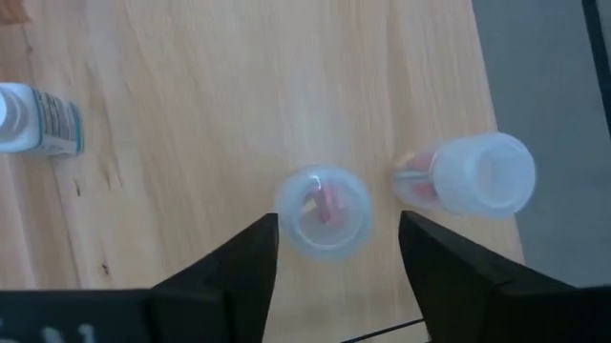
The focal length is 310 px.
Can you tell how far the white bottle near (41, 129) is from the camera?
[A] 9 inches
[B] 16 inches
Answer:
A
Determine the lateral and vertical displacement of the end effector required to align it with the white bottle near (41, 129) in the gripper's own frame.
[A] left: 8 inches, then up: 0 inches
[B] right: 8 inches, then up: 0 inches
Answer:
A
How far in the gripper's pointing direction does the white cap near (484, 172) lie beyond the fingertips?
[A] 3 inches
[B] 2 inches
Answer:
A
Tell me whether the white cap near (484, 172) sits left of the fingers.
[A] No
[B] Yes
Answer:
A
